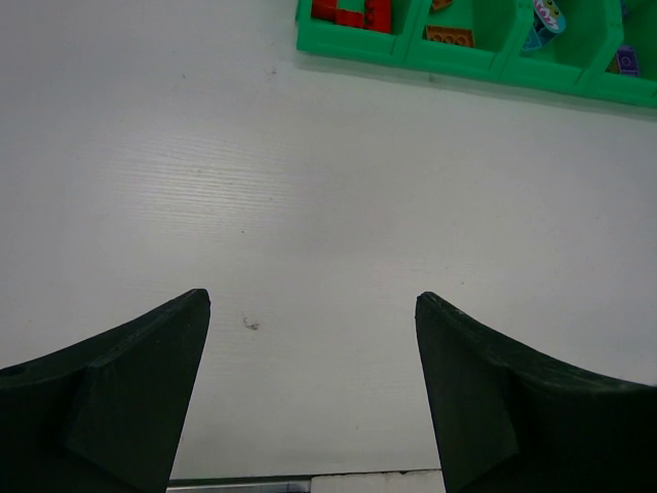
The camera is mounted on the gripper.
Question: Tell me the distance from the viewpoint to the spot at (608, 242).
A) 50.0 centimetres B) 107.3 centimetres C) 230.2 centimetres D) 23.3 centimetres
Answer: A) 50.0 centimetres

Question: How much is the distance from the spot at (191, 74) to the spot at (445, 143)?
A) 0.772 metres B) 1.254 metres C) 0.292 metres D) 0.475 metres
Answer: C) 0.292 metres

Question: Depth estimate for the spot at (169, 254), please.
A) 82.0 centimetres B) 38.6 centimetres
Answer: B) 38.6 centimetres

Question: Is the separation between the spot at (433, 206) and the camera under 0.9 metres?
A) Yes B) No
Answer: A) Yes

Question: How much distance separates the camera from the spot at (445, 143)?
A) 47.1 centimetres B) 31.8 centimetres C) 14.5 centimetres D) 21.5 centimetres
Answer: A) 47.1 centimetres

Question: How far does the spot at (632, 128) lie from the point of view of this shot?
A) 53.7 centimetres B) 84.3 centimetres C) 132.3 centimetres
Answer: A) 53.7 centimetres

